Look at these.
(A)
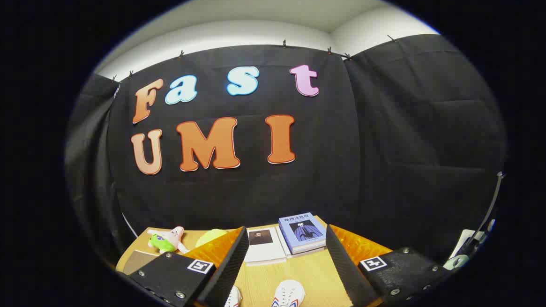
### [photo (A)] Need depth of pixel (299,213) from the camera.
848mm.

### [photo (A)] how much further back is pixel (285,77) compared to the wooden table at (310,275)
532mm.

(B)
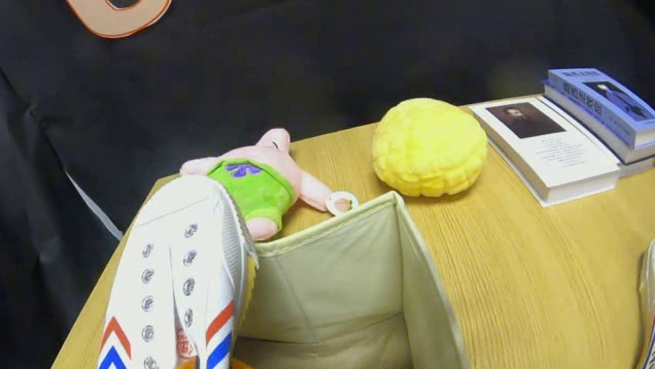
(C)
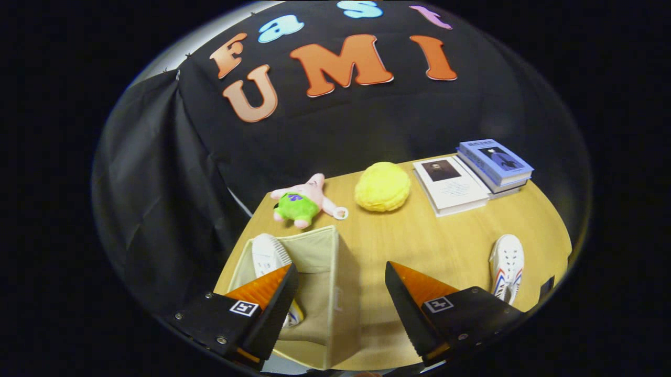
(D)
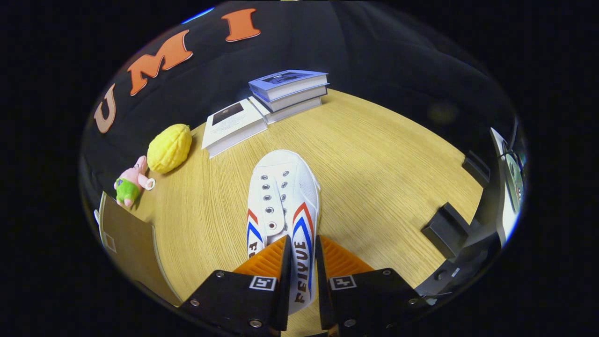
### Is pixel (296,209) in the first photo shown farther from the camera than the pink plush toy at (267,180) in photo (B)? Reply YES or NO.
YES.

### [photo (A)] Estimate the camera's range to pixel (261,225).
815mm.

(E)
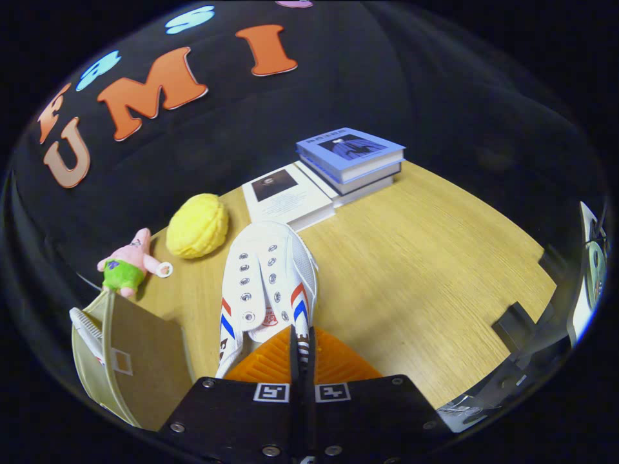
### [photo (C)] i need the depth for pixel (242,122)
688mm.

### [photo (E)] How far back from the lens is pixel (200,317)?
293mm.

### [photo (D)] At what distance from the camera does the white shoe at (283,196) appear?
151mm.

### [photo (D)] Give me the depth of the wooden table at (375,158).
204mm.

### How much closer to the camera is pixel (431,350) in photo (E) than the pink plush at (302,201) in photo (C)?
289mm.

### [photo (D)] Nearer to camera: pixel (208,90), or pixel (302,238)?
Pixel (302,238).

